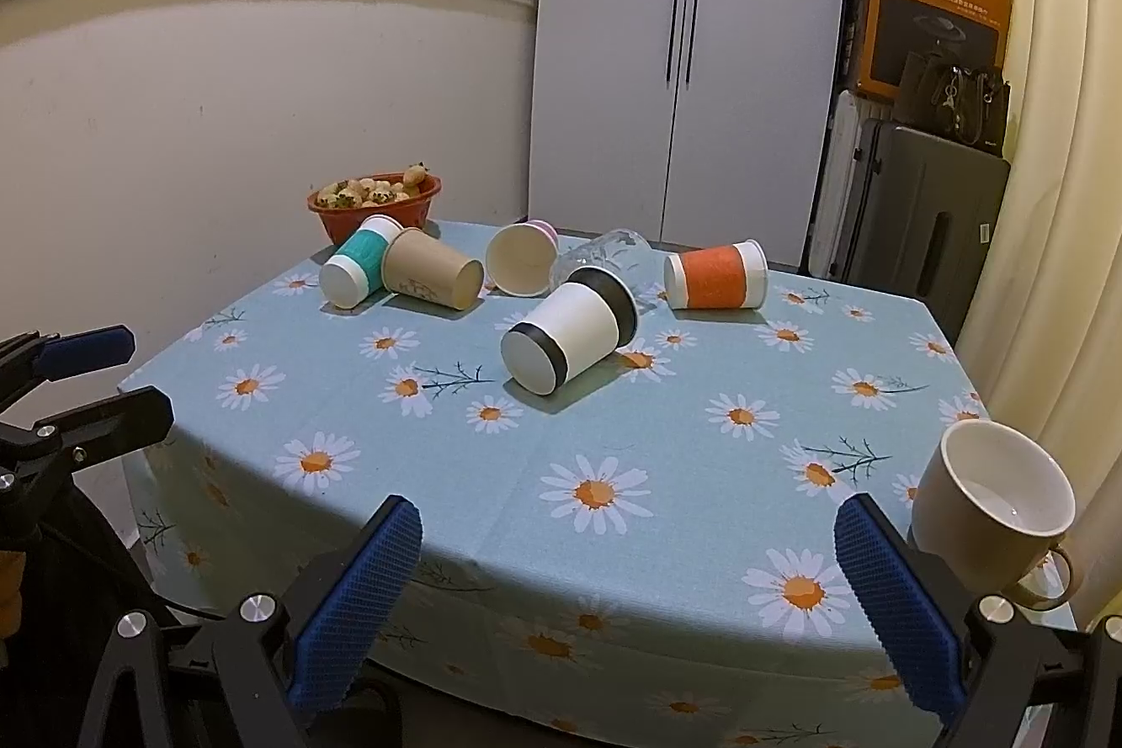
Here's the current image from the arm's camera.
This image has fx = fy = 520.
**Question:** Would moving the gripper leftward in the image take it from the black-banded paper cup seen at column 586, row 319 toward the smooth tan ceramic mug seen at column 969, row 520? Answer in JSON.
**Answer:** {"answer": "no"}

**Question:** From the camera's view, which of right or left makes the statement 'the smooth tan ceramic mug lies to the ___ of the black-banded paper cup' true? Answer in JSON.
**Answer:** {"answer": "right"}

